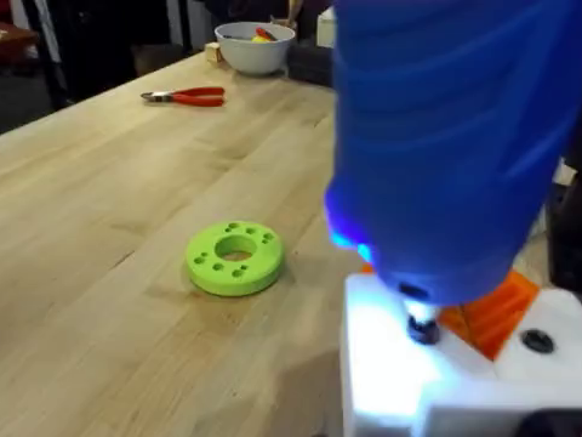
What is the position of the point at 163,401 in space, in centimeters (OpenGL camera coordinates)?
(-8.7, -12.4, -30.8)

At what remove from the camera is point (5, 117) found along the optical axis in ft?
9.085

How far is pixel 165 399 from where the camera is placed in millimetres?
309

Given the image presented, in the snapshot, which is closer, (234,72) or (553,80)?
(553,80)

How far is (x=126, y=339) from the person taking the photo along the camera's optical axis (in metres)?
0.350

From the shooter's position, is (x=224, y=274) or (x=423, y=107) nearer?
(x=423, y=107)

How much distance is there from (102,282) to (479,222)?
366mm

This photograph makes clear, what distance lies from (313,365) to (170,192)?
28.3 cm

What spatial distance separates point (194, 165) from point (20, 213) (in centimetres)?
19.3

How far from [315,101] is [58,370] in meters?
0.576

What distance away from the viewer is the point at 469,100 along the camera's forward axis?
89mm

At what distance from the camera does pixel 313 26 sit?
0.955 meters

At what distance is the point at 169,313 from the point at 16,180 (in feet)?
0.972

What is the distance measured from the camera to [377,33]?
0.301 ft

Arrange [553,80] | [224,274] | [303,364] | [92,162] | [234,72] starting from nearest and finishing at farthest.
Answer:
[553,80] < [303,364] < [224,274] < [92,162] < [234,72]

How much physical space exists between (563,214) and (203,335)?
1.241ft

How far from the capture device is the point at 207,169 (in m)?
0.567

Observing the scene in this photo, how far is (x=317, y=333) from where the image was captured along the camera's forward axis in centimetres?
35.6

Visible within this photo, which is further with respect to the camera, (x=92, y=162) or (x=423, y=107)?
(x=92, y=162)

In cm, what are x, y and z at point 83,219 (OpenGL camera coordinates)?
(-21.4, -0.1, -47.6)

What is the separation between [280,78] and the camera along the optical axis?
2.826 ft

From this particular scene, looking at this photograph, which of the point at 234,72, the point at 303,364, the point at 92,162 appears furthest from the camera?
the point at 234,72

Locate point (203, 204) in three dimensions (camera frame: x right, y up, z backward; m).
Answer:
(-0.097, 0.016, -0.503)
